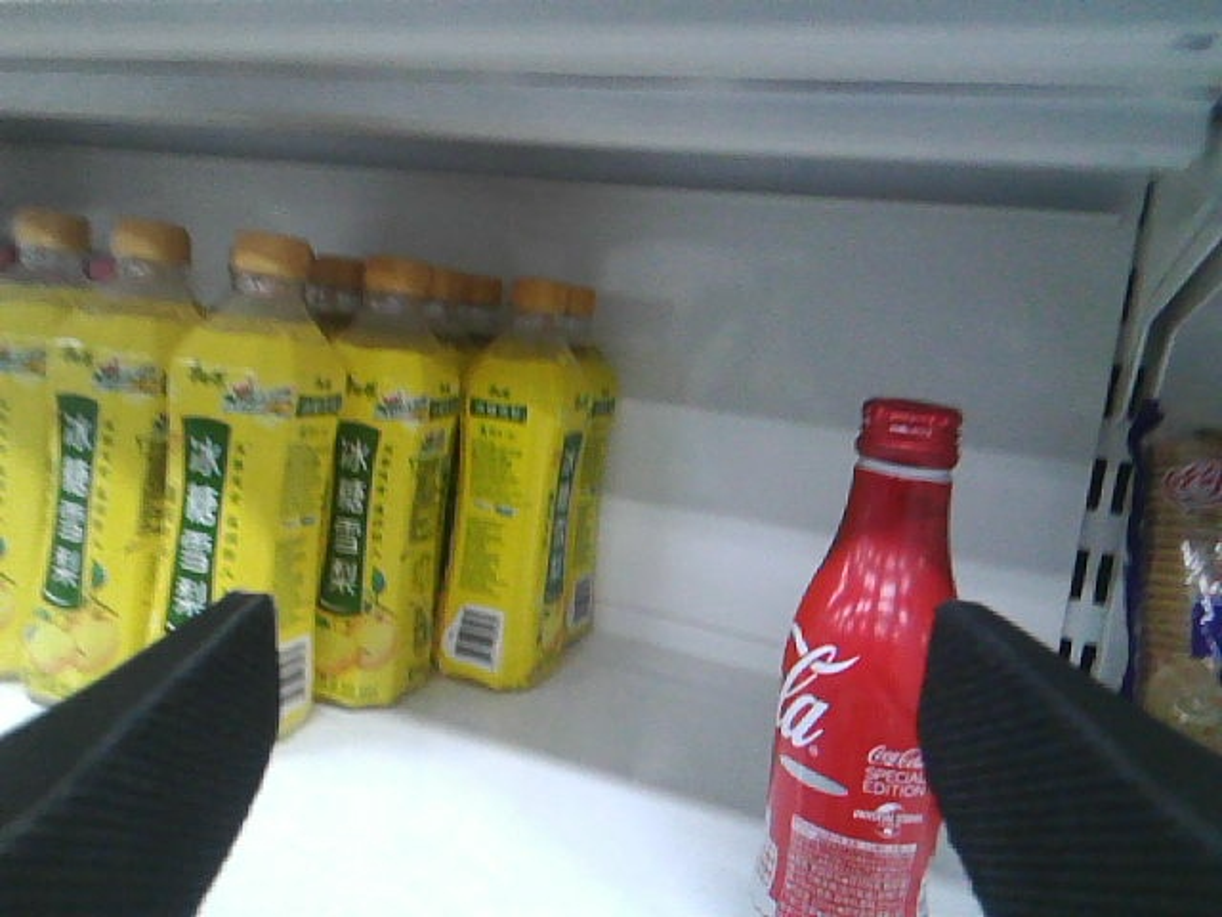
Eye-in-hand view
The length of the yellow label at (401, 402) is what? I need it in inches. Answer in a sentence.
My estimate is 6.8 in.
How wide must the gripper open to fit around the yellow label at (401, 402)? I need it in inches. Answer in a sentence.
That'd be about 2.2 in.
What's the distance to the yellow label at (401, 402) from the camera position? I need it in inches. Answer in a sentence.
The depth is 17.2 in.
